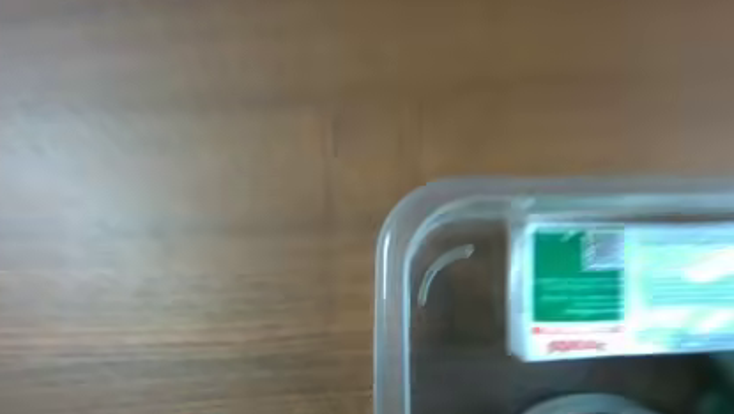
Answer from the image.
distance from the spot at pixel column 101, row 211 to the spot at pixel column 561, row 98 in m? No need to be exact.
0.18
For the log: distance between the spot at pixel column 386, row 276 and the spot at pixel column 632, row 110 in m? No need to be exact.
0.11
What is the depth value of the spot at pixel column 607, row 137 in m? No need to be exact.
0.22
what is distance of the spot at pixel column 680, row 25 to the camera
[m] No need to be exact.
0.22
What depth does the camera see the spot at pixel column 561, row 98 at in m? No need to be exact.
0.22
Camera distance of the spot at pixel column 386, row 276 in m? No need to be exact.
0.22
How far do you reckon the spot at pixel column 529, row 372 is from the spot at pixel column 607, row 137 in m? No need to be exact.
0.10
What's the z-distance of the spot at pixel column 101, row 211 from the camera in m? No need to be exact.
0.22
